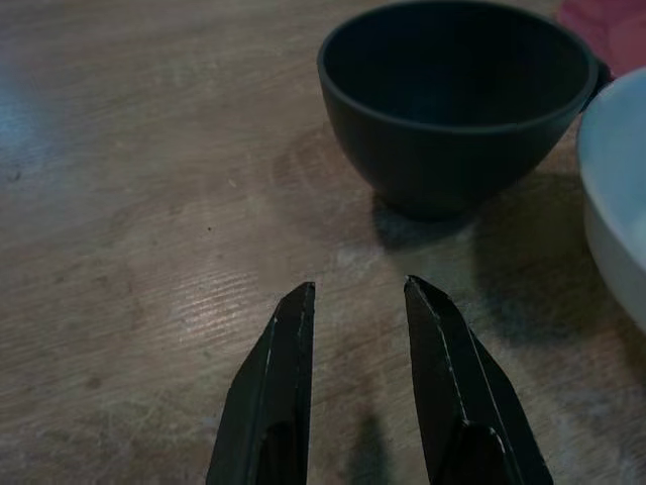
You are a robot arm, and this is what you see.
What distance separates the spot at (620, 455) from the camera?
0.119 meters

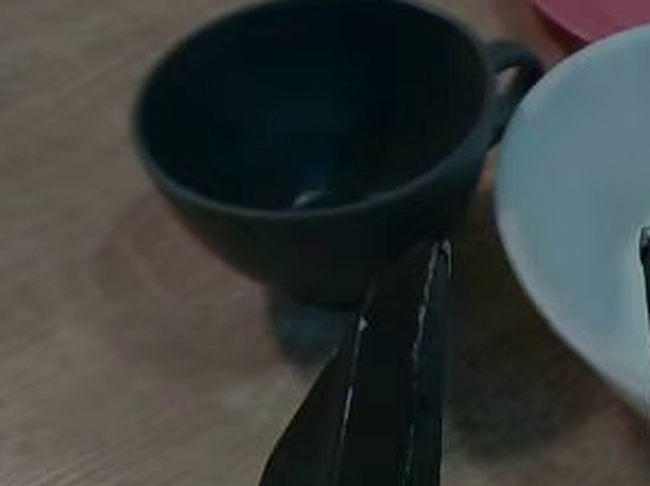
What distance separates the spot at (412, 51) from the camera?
0.263 meters

